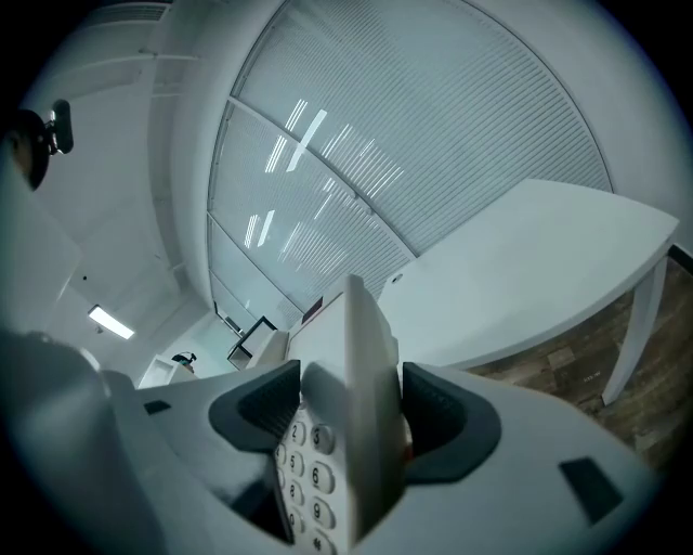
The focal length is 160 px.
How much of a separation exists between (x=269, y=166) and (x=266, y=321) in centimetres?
136.1

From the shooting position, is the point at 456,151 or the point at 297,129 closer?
the point at 456,151

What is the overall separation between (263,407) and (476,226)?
74.7 centimetres

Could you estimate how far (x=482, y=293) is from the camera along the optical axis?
0.295 meters

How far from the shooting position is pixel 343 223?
0.862m

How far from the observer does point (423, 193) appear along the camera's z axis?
635 millimetres

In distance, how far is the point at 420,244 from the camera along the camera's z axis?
29.97 inches

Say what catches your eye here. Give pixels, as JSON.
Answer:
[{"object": "table", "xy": [543, 249]}]

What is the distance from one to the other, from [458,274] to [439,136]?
56.2cm

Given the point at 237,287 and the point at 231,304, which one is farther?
the point at 231,304

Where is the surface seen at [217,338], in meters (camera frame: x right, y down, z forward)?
(-3.061, 1.439, 3.105)

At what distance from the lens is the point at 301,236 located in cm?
102.5

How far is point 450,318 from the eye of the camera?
0.323 metres

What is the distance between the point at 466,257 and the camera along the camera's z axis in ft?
1.461

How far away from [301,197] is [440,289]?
2.805 ft

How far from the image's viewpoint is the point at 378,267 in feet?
2.999

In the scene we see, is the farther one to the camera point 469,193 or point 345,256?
point 345,256

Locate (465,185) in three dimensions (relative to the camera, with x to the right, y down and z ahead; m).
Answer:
(0.486, -0.379, 0.541)
